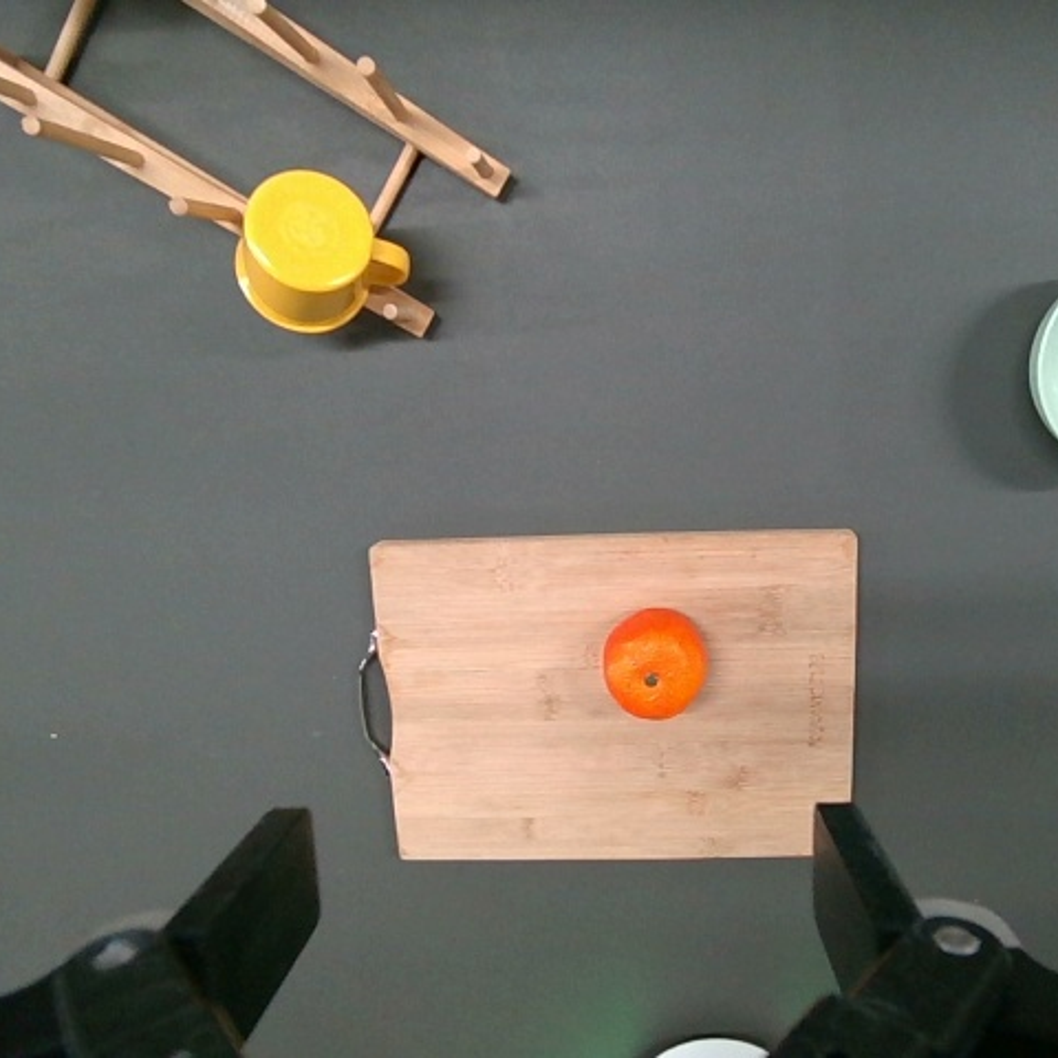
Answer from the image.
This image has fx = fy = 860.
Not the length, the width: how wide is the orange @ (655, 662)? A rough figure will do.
7 cm.
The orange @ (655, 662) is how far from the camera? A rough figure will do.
53 cm.
